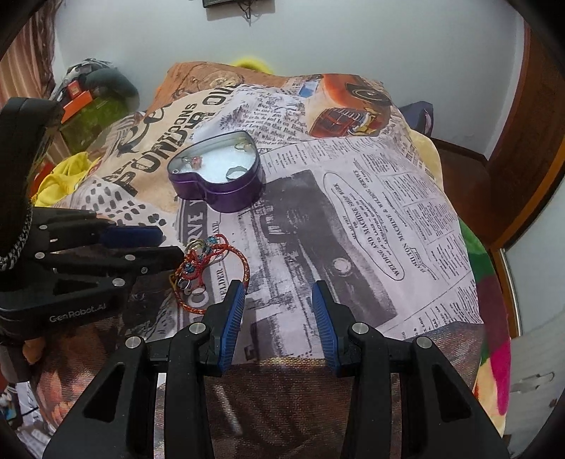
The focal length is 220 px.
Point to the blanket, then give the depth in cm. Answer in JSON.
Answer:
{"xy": [370, 218], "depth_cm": 18.0}

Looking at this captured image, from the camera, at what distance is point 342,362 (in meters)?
0.064

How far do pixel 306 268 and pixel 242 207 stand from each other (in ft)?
0.288

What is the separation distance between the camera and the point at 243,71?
0.595 meters

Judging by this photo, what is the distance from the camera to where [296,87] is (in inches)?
23.11

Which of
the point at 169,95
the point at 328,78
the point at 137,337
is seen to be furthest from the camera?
the point at 328,78

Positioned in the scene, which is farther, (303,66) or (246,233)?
(303,66)

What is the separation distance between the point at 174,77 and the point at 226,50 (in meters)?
0.797

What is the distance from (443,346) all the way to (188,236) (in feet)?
0.722

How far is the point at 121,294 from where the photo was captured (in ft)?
0.276

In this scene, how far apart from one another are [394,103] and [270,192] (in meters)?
1.509

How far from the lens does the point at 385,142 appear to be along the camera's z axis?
271mm

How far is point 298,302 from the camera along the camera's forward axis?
13.2 centimetres

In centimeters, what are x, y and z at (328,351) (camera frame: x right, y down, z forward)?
(2.1, 4.7, 7.7)

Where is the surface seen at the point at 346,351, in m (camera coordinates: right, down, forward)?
(0.026, 0.043, 0.069)

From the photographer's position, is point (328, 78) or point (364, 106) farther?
point (328, 78)

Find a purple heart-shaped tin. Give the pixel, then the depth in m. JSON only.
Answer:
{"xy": [225, 197], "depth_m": 0.188}

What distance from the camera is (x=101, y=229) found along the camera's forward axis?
12.6cm

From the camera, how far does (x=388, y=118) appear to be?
14.18 inches
